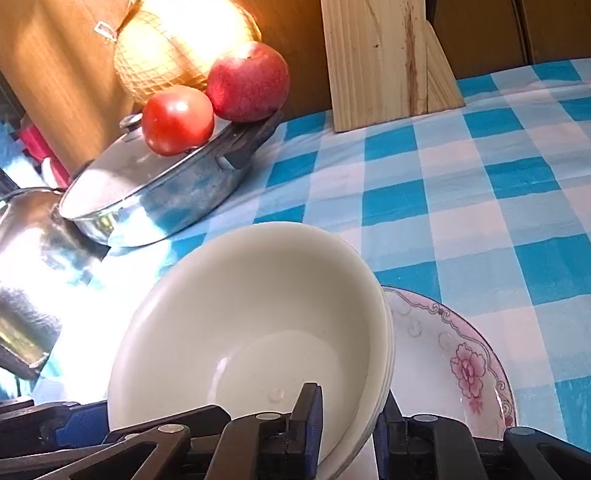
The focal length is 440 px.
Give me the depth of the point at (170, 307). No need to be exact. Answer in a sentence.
Its depth is about 174mm.
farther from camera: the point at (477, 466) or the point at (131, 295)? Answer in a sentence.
The point at (131, 295) is deeper.
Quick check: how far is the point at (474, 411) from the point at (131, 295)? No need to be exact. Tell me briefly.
Estimated: 358mm.
